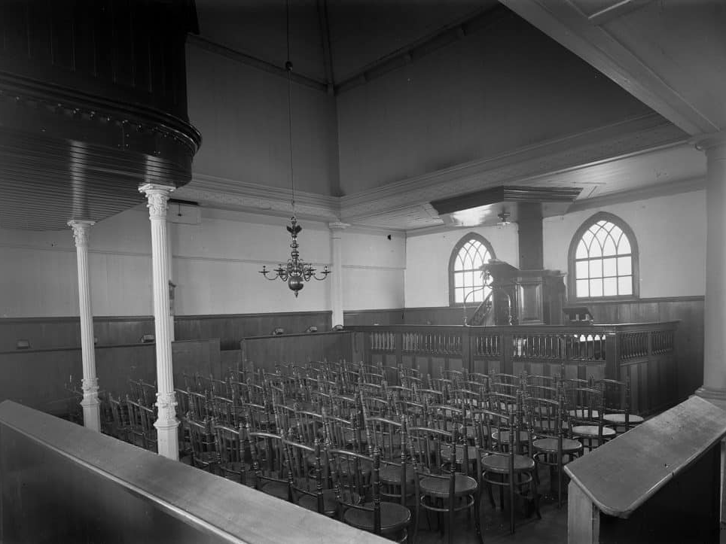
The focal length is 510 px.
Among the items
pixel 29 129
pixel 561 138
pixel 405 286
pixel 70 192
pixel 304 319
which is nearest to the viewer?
pixel 29 129

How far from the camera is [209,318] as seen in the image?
1257 centimetres

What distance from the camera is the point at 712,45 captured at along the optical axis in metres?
3.79

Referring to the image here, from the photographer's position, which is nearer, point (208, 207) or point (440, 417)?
point (440, 417)

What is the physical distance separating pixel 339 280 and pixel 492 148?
6.14 m

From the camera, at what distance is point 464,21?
1055 cm

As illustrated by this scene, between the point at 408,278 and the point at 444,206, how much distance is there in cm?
627

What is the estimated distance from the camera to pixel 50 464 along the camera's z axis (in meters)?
2.97

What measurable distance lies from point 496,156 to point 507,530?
735 centimetres

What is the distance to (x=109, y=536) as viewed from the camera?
8.01ft

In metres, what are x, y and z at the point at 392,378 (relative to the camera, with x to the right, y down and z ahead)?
(0.66, 2.38, 11.46)

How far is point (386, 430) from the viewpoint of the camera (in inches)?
217

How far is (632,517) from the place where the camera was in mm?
1835

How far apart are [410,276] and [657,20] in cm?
1439

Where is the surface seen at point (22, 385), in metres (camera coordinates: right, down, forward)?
(-4.85, 1.62, 7.28)

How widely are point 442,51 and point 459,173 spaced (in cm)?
274

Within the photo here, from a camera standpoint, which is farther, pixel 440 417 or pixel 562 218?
pixel 562 218

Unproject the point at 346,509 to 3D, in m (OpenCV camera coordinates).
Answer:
(-0.10, 1.52, 3.29)

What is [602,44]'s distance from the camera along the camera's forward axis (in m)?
3.46

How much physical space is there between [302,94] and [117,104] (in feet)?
30.8

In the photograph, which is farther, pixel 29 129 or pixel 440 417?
pixel 440 417

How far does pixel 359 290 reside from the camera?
53.7 feet

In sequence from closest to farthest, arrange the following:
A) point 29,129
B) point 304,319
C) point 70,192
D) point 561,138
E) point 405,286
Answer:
point 29,129 → point 70,192 → point 561,138 → point 304,319 → point 405,286
